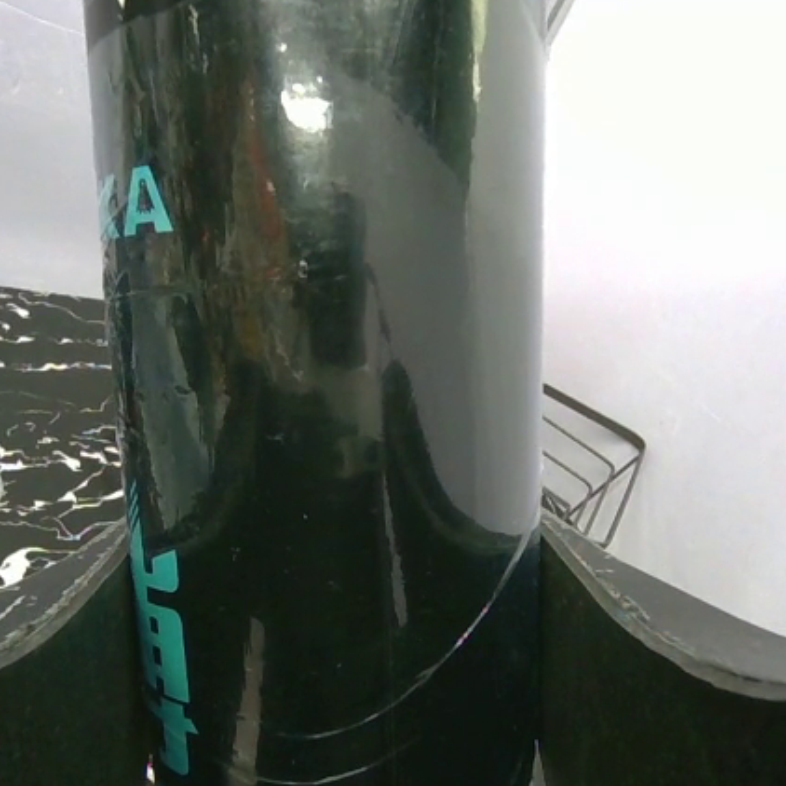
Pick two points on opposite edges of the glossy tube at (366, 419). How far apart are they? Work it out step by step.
Actual size ≈ 6.1 cm
Endpoints: (121, 419), (537, 419)
Apparent size = 537 − 121 = 416 px
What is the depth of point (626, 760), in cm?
9.1
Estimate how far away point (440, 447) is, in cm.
9.8
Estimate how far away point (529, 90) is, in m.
0.10
